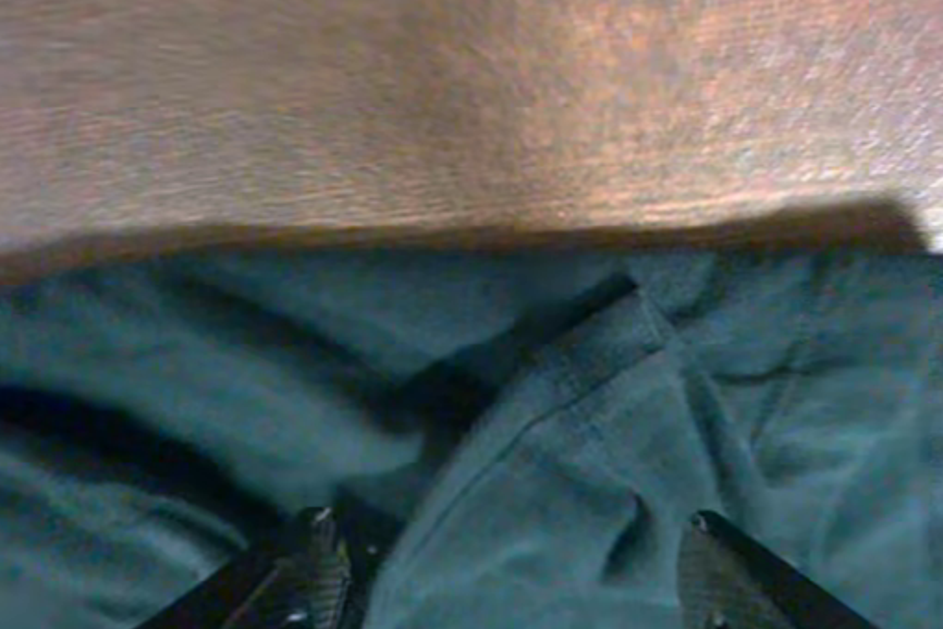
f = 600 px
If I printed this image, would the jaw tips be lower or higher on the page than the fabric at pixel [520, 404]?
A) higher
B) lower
B
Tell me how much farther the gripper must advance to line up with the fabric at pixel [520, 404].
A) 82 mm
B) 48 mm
B
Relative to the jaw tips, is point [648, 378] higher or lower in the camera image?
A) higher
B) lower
A
